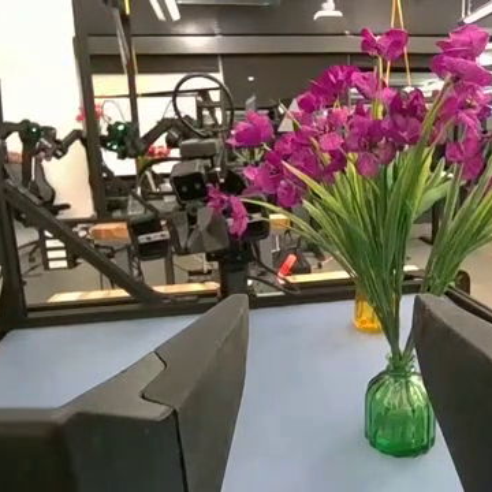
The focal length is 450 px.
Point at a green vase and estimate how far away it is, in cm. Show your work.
Pixel: (401, 417)
Endpoints: (400, 360), (400, 455)
Apparent size = 455 - 360 = 95 px
Actual size ≈ 8.0 cm
Distance from the camera = focal length × actual size / apparent size = 450 × 8.0 / 95 = 37.9 cm
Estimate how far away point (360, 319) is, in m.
0.653
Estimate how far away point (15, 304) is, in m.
0.687
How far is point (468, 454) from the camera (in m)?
0.082
